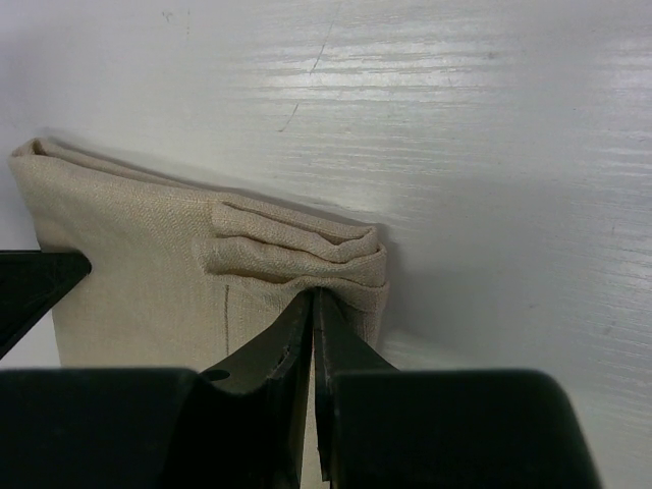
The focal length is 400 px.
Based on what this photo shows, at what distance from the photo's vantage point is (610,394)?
0.403 feet

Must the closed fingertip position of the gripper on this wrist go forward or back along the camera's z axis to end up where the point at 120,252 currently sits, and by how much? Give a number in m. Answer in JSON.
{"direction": "forward", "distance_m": 0.040}

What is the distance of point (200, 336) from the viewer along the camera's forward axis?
0.188 meters

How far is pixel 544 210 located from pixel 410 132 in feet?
0.144

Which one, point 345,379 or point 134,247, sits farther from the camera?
point 134,247

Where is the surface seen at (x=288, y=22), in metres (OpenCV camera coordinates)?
(-0.012, -0.069, 0.123)

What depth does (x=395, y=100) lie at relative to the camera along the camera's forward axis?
11.8 cm

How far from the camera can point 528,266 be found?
0.119 meters

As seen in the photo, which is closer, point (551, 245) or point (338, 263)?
point (551, 245)

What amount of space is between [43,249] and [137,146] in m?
0.093

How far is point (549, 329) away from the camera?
0.123m

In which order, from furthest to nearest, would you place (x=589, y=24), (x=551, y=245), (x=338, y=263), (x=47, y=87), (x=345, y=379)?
(x=47, y=87) → (x=338, y=263) → (x=551, y=245) → (x=589, y=24) → (x=345, y=379)

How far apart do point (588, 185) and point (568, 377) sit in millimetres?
62

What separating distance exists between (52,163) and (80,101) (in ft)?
0.106

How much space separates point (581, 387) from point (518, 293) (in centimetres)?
3.7

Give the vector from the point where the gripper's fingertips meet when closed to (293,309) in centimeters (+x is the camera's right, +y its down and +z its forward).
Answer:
(-0.5, -0.1, -2.8)

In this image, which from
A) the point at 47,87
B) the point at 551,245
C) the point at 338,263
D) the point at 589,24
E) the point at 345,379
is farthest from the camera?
the point at 47,87

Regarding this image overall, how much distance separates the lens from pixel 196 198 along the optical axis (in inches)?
6.14

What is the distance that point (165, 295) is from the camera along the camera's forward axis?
0.616 ft

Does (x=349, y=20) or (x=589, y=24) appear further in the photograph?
(x=349, y=20)

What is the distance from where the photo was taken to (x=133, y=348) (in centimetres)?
21.7

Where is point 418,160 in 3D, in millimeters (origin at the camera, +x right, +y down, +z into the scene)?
(27, -26, 122)

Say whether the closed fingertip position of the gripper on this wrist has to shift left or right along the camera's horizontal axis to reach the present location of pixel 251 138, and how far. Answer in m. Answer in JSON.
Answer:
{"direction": "left", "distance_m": 0.022}

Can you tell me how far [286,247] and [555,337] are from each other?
3.60 inches

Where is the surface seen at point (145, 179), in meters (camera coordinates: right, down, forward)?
(-0.078, -0.029, 0.170)

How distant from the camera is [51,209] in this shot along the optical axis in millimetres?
193

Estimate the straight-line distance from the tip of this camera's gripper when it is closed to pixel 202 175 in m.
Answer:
0.066
